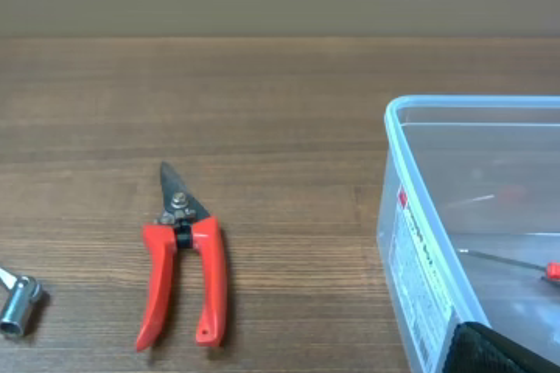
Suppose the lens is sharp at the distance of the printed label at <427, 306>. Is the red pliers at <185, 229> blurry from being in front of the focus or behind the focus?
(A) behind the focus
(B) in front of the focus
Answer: A
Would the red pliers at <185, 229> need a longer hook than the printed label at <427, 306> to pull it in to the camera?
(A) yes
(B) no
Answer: A
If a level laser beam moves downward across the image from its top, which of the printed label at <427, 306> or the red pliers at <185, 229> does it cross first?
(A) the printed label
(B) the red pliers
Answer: B
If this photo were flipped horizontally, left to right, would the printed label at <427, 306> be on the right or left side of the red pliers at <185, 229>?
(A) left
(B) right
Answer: A
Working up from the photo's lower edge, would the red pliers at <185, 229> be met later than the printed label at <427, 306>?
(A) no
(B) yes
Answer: B
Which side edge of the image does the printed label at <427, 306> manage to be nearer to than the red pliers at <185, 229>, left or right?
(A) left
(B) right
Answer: B
